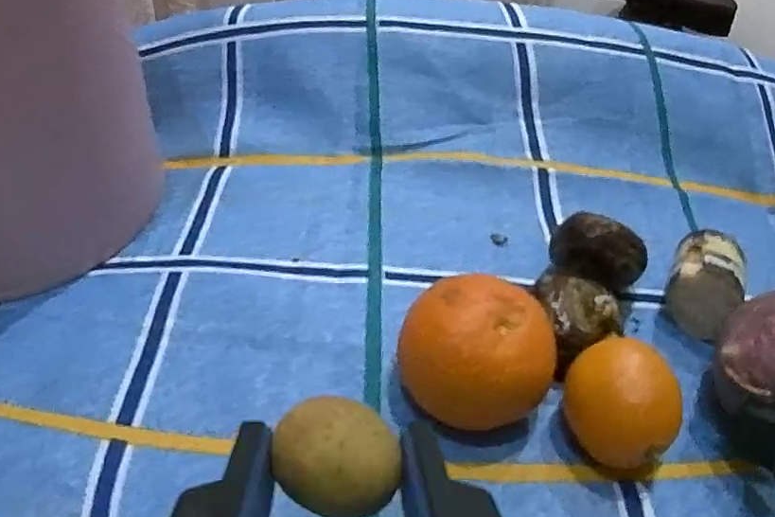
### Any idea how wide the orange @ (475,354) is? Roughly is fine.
roughly 5 cm

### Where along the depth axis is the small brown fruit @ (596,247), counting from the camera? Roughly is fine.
roughly 19 cm

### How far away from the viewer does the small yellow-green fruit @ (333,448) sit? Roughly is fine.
roughly 11 cm

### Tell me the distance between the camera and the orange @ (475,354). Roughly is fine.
roughly 15 cm

